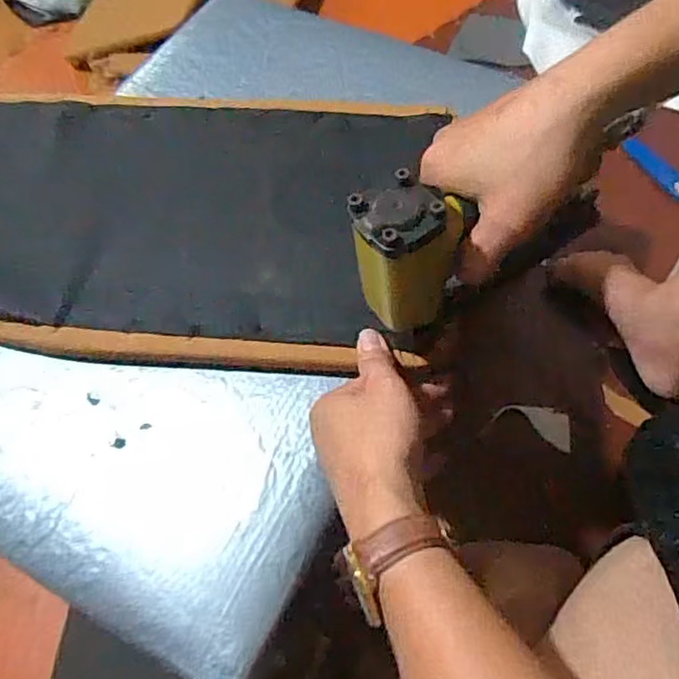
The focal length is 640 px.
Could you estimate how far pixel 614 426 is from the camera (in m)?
0.689

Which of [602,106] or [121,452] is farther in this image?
[121,452]

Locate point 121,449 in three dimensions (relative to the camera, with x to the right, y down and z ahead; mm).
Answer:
(-146, 72, 464)

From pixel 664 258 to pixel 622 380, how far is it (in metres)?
0.176

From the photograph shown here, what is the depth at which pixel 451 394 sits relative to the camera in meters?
0.730

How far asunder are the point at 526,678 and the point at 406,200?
224 mm

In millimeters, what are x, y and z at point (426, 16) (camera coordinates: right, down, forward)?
(147, -542, 1021)

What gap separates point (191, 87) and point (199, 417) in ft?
1.091

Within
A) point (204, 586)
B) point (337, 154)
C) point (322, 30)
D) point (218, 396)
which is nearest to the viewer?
point (204, 586)

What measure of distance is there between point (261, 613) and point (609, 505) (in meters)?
0.397

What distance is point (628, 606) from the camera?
366mm

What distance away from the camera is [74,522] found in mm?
449

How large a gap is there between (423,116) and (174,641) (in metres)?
0.427

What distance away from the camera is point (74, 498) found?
455mm

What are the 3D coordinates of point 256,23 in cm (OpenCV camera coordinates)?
(-8.4, -33.2, 65.4)

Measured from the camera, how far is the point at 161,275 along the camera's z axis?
49.6 cm

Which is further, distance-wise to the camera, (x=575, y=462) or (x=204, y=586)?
(x=575, y=462)

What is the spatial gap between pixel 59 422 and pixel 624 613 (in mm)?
383

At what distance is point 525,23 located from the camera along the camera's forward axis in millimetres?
956

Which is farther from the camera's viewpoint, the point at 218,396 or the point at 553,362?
the point at 553,362

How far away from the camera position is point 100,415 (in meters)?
0.474

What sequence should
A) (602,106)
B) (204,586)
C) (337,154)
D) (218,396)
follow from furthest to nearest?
(337,154)
(218,396)
(204,586)
(602,106)

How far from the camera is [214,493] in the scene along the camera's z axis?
1.458ft
